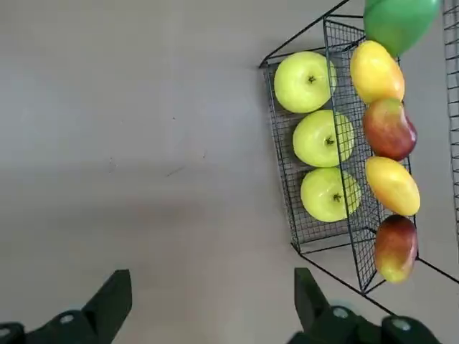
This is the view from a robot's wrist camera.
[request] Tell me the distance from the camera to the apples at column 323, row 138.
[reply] Approximately 50.6 cm.
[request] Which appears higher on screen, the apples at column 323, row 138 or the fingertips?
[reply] In the picture, the apples at column 323, row 138 appears higher than the fingertips.
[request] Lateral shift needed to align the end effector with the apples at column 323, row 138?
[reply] Looks like 17.6 cm to the right.
